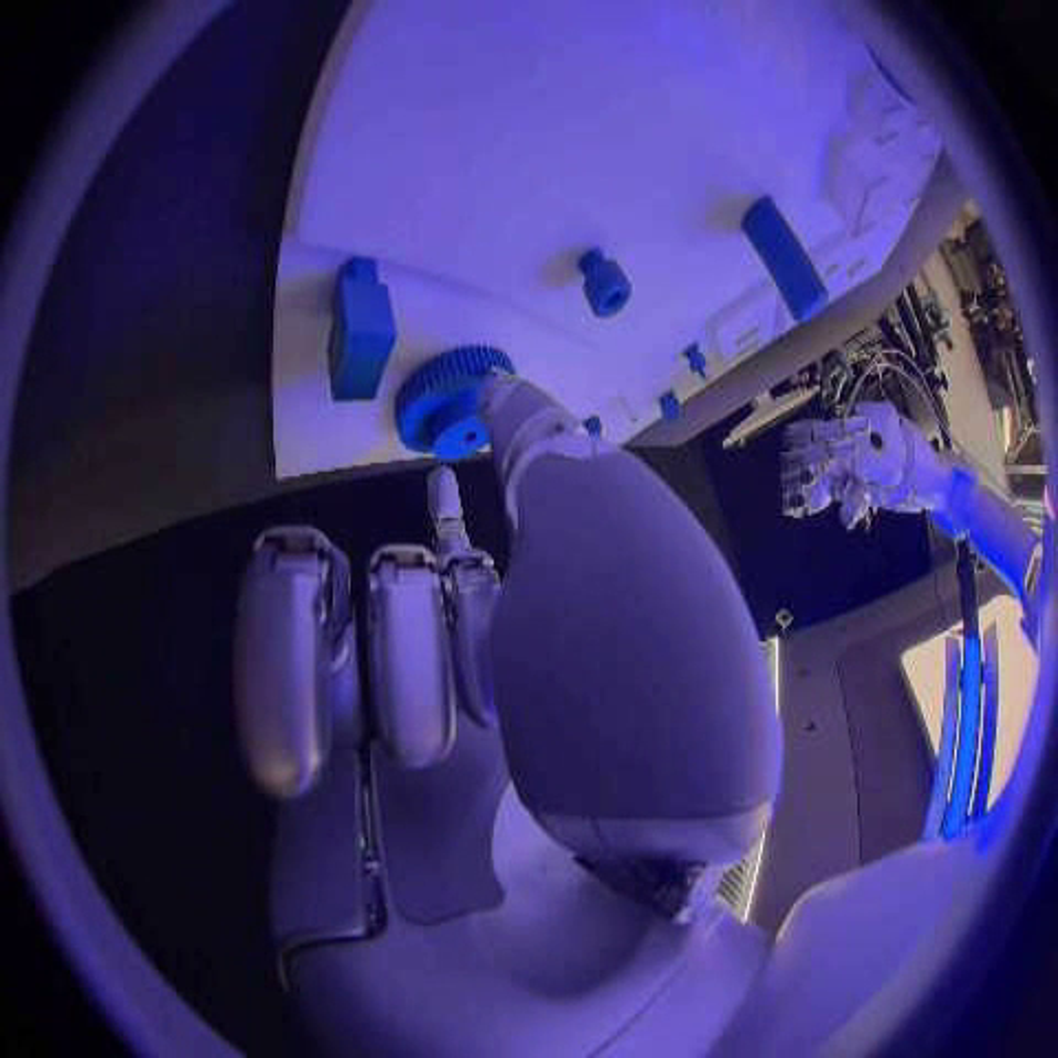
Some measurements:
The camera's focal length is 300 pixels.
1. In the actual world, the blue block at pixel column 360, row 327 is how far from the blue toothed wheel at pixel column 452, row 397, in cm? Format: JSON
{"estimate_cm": 6.2}
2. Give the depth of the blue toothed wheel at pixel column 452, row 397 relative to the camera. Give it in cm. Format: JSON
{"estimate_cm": 11.5}
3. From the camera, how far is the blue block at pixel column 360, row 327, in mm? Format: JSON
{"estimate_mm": 54}
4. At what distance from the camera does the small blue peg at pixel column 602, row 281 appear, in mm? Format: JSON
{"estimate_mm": 71}
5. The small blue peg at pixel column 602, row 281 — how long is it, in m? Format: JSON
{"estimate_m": 0.018}
